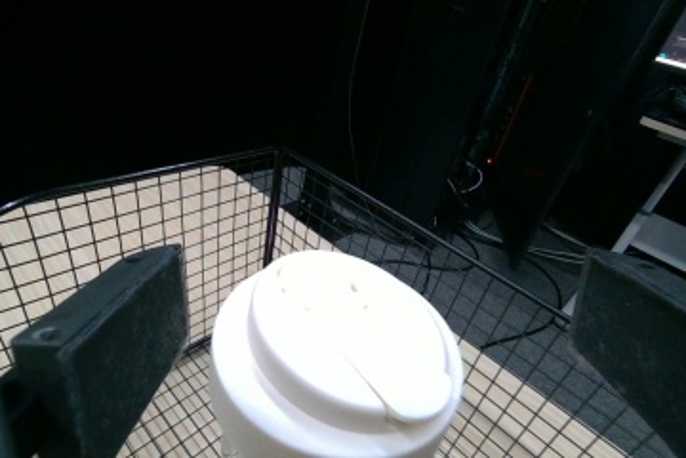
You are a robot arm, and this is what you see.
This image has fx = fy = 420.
The width across the white lid at <347, 342> works out to 64 mm.
The distance from the camera to the white lid at <347, 342> comes out to 129 mm.
